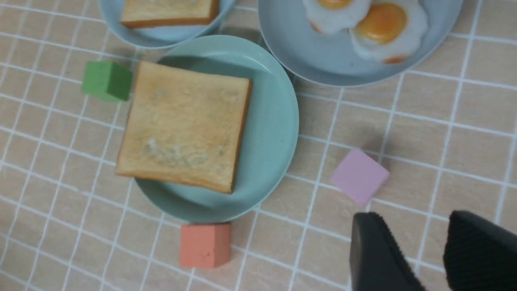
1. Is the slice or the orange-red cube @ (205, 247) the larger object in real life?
the slice
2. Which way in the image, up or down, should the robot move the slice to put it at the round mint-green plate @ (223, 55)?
up
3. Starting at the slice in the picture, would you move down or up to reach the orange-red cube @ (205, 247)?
down
